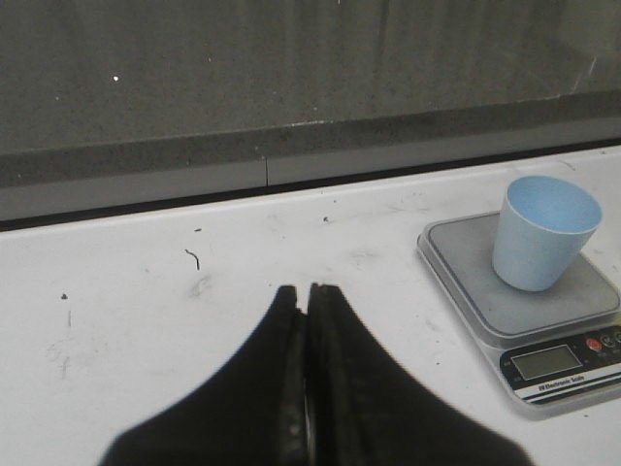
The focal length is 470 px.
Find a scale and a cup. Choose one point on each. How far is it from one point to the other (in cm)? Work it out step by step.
Scale: pixel (550, 342), depth ≈ 40.8 cm
Cup: pixel (548, 216), depth ≈ 41.7 cm
Gap across the image ≈ 10.7 cm
Depth gap = 41.7 − 40.8 = 0.9 cm
Straight-line distance = √(gap across the image² + depth gap²) = √(10.7² + 0.9²) = 10.7 cm
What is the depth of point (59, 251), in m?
0.512
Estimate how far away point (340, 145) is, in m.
0.571
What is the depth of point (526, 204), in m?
0.420
